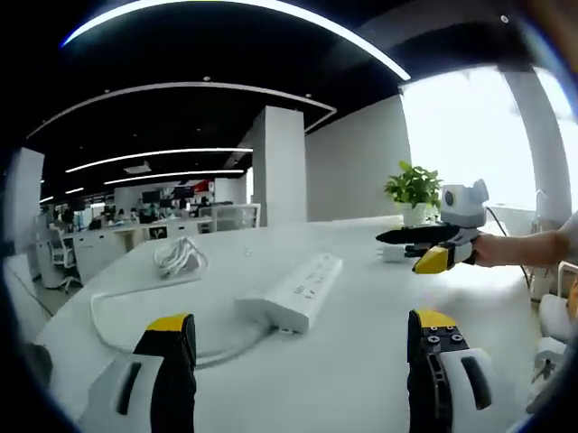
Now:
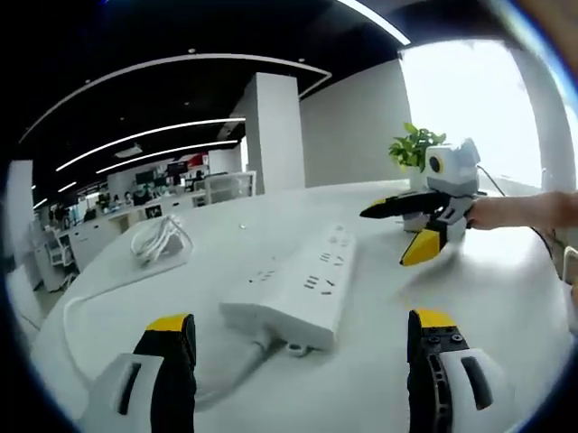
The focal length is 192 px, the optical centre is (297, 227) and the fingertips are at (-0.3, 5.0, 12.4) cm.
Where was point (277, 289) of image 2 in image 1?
[278, 292]
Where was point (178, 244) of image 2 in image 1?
[195, 262]
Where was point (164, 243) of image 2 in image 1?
[185, 260]
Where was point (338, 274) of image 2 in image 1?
[324, 287]
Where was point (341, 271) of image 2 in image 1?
[327, 285]
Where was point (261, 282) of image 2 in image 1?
[264, 289]
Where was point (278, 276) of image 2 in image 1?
[278, 286]
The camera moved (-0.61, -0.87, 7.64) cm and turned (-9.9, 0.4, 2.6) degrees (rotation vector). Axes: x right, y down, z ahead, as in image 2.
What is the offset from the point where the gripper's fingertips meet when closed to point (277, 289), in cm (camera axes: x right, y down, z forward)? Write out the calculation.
Match in image 1: (278, 292)
Lens distortion: small
Without the rotation = (278, 292) rotated by (9.9, -0.4, -2.6) degrees = (280, 258)
Parallax in y = 258 - 289 = -31 px
Pixels from centre = 258 - 227 = 31 px
Depth = (focal length * move down - pixels from centre * move ahead) / parallax = (192 * (-0.87) - 31 * 7.64) / (-31) = (-167.04 - 236.84) / (-31) = -403.88 / (-31) = 13.0 cm
Right of the camera ≈ -1.4 cm
Down from the camera ≈ 4.4 cm
Offset = (right, down, depth) - fingertips = (-1.4, 4.4, 13.0) - (-0.3, 5.0, 12.4) = (-1.1, -0.6, 0.6) cm
Between the fingers? maybe
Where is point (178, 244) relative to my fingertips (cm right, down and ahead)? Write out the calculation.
Match in image 1: (195, 262)
Lens distortion: too large to triangulate
Estimated depth ≈ 28.6 cm
Right of the camera ≈ -20.7 cm
Down from the camera ≈ 2.8 cm
Offset = (right, down, depth) - fingertips = (-20.7, 2.8, 28.6) - (-0.3, 5.0, 12.4) = (-20.4, -2.2, 16.2) cm
Between the fingers? no
